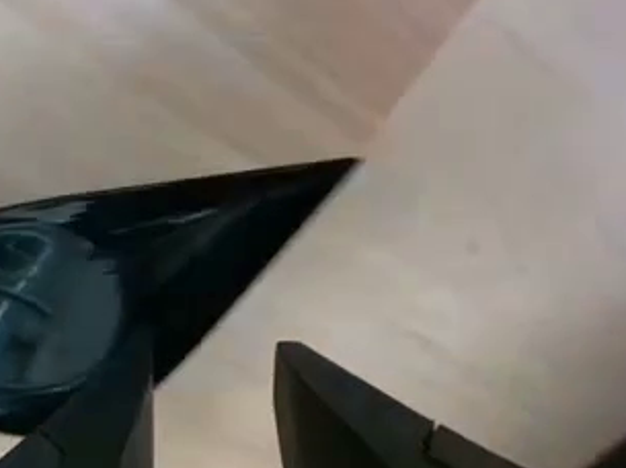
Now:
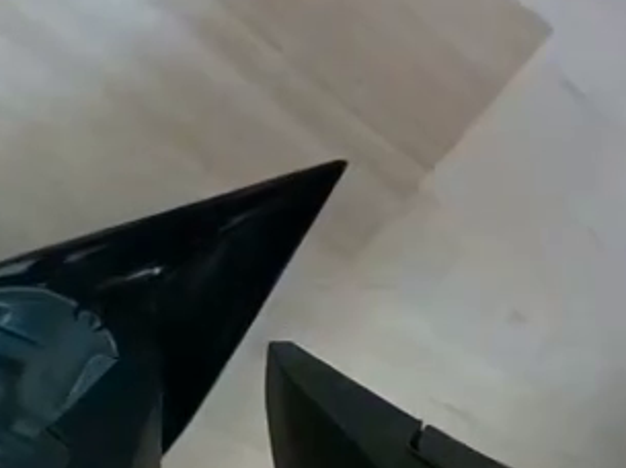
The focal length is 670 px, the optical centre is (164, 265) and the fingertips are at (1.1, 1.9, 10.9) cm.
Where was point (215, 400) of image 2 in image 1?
[211, 345]
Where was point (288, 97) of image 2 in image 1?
[256, 52]
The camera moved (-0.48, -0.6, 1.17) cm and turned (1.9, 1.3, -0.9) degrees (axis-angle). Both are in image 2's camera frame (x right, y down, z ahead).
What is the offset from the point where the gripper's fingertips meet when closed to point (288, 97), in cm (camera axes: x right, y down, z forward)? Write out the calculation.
Match in image 1: (256, 52)
Lens distortion: small
With the camera's turn undone = (256, 52) rotated by (-1.9, -1.3, 0.9) degrees = (243, 78)
Disparity in x = 243 − 288 = -45 px
Pixels from centre = 243 − 164 = 79 px
Depth = (focal length × move right − pixels from centre × move ahead) ÷ disparity = (670 × (-0.48) − 79 × 1.17) ÷ (-45) = (-321.6 − 92.43) ÷ (-45) = -414.03 ÷ (-45) = 9.2 cm
Right of the camera = (x − centre x) × depth ÷ focal length = (288 − 164) × 9.2 ÷ 670 = 1.7 cm
Down from the camera = (y − centre y) × depth ÷ focal length = (97 − 265) × 9.2 ÷ 670 = -2.3 cm
Offset = (right, down, depth) − fingertips = (1.7, -2.3, 9.2) − (1.1, 1.9, 10.9) = (0.6, -4.2, -1.7) cm
Between the fingers? no
